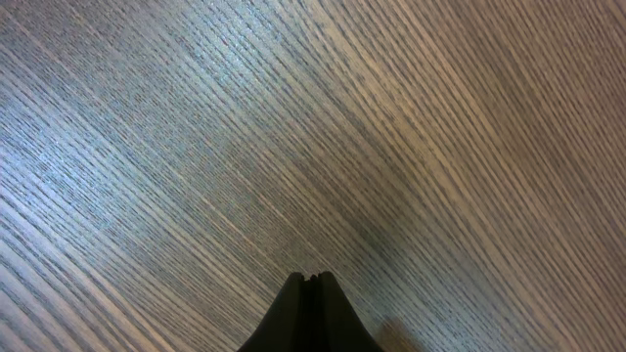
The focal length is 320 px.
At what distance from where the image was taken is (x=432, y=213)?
132mm

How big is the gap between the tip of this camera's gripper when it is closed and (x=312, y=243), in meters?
0.035

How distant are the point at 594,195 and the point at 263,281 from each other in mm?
147

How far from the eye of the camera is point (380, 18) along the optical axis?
0.385 ft

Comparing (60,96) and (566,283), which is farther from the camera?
(566,283)

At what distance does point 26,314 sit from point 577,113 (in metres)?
0.237

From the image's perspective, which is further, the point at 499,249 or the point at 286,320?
the point at 499,249

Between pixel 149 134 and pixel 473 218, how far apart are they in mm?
134

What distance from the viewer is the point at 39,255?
12.1cm

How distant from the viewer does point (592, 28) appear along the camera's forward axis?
12.5 centimetres

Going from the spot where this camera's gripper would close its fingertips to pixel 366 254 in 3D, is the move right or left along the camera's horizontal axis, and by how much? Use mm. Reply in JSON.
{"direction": "right", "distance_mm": 23}

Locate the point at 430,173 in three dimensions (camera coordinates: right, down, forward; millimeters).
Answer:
(48, -1, 129)

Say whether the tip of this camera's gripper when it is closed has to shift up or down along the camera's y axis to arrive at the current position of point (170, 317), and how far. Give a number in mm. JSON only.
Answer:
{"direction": "down", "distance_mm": 24}

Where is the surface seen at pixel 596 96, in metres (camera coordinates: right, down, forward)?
(0.116, -0.033, 0.129)

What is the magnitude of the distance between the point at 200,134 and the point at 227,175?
0.72 inches

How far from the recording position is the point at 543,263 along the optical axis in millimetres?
140

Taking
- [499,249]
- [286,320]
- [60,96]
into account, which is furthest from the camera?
[499,249]

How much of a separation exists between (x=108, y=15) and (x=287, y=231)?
10.1 centimetres

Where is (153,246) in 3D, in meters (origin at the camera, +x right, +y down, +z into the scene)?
(-0.063, 0.028, 0.125)

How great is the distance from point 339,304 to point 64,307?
12.1 cm

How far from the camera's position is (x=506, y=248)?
0.137m

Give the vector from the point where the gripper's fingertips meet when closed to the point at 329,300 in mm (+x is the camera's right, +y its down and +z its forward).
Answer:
(5, -5, -22)

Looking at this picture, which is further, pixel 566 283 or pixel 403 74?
pixel 566 283

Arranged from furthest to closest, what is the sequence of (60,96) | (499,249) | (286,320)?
(499,249) > (60,96) > (286,320)

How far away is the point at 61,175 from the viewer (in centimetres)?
11.7

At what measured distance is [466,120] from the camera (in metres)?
0.126

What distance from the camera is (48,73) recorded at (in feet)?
0.365
